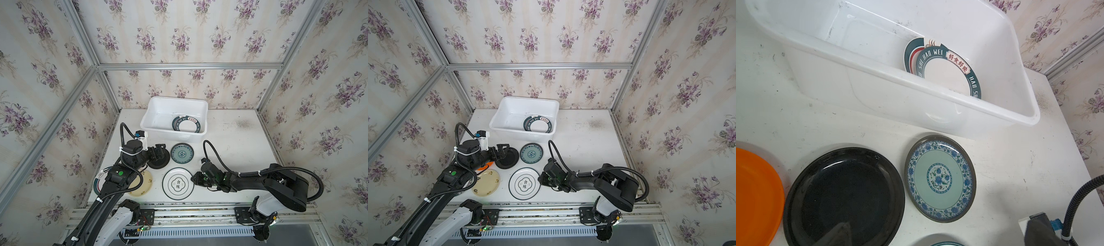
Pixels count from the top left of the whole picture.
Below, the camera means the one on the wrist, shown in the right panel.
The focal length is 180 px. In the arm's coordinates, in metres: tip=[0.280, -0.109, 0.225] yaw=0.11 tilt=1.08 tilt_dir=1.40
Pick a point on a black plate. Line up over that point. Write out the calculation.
Black plate: pixel (845, 192)
Where the gripper would land: (874, 240)
Gap right in the image ≈ -0.051 m
Gap up in the image ≈ 0.053 m
Image right, in the arm's axes = (cos(yaw), sin(yaw)) = (cos(0.11), sin(0.11)) = (0.994, 0.110)
Image up, in the arm's axes = (-sin(yaw), cos(yaw)) = (-0.110, 0.994)
Move = gap right × image right + gap up × image up = -0.051 × (0.994, 0.110) + 0.053 × (-0.110, 0.994) = (-0.057, 0.047) m
New position = tip + move = (0.280, -0.109) + (-0.057, 0.047) = (0.223, -0.062) m
Length of the move = √((-0.057)² + 0.047²) = 0.074 m
Lined up before moving (within 0.02 m)? 0.074 ≥ 0.02, so no
